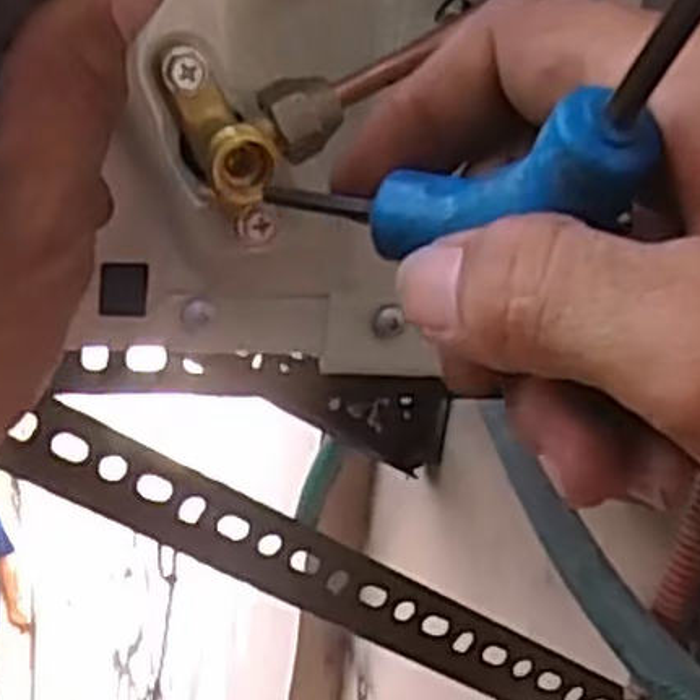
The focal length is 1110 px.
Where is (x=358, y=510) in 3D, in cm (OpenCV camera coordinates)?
(0.8, 15.5, 105.2)

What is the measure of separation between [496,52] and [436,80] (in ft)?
0.042

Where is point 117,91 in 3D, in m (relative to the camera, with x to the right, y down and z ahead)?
(-0.044, -0.049, 0.217)

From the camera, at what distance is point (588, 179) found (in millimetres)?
175

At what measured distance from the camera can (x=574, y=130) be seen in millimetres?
173

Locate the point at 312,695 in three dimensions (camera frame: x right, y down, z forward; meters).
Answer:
(-0.038, 0.358, 1.120)

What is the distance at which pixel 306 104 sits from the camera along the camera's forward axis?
0.251 meters

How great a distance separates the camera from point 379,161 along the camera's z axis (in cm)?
21.6

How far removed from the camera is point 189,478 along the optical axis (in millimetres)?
446

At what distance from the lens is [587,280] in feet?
0.533

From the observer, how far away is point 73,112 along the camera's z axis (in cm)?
20.5

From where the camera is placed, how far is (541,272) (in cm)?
16.7

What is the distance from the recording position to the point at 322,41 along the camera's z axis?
0.935 feet
